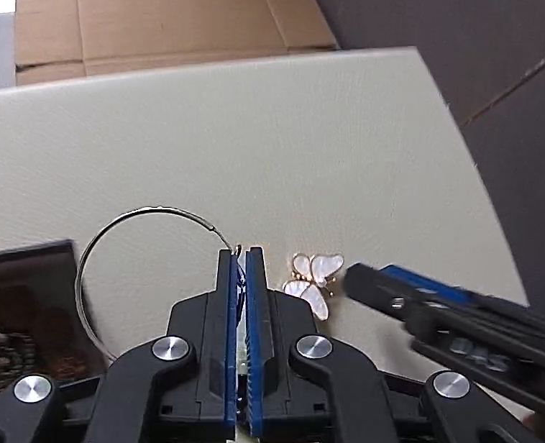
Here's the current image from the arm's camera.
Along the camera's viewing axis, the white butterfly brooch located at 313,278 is 257 mm out.
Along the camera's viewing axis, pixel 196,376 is 81 mm out.
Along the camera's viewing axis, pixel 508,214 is 690 mm out.
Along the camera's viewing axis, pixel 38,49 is 679 mm out.
